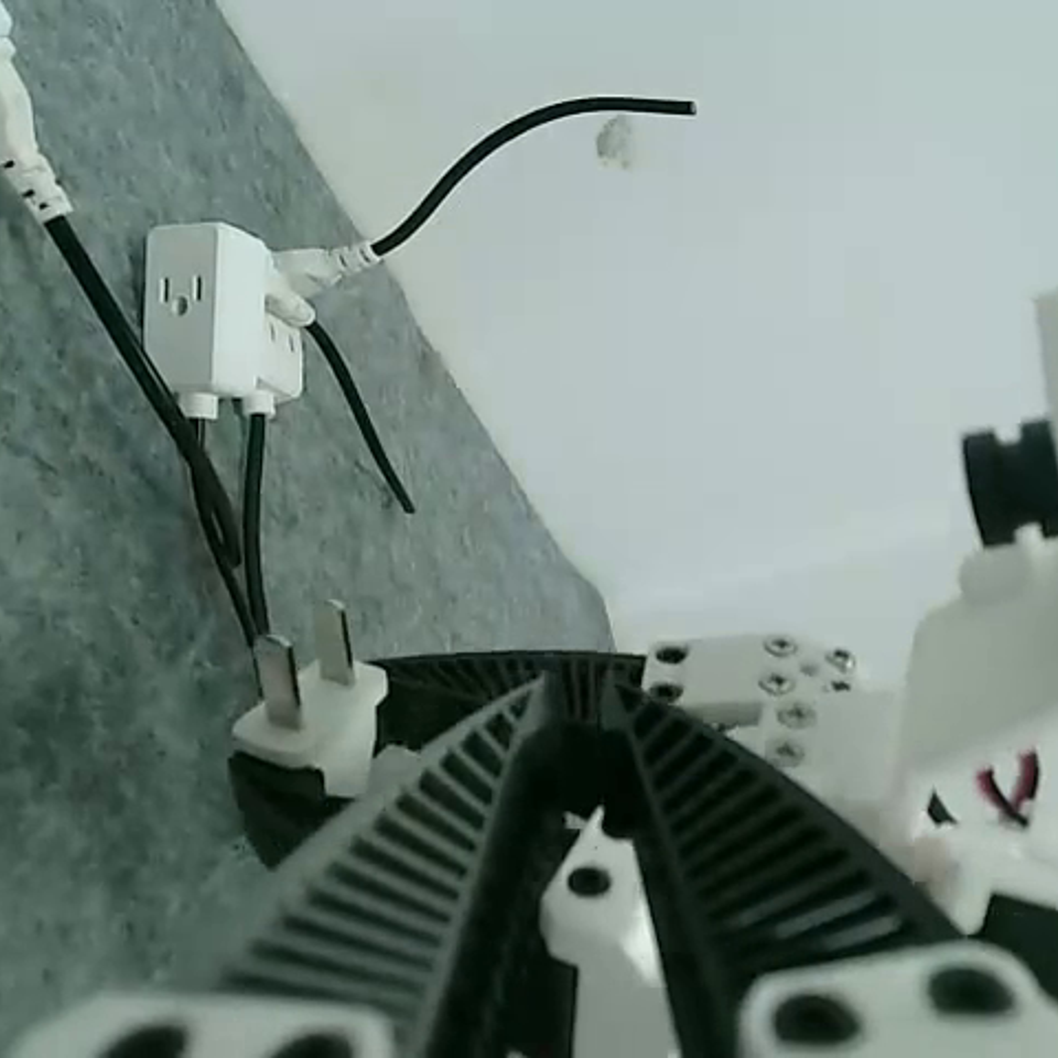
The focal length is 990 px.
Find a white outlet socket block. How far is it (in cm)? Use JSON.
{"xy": [214, 340], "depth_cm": 29.1}
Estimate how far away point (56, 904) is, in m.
0.223
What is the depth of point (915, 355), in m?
0.602
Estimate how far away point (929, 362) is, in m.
0.609
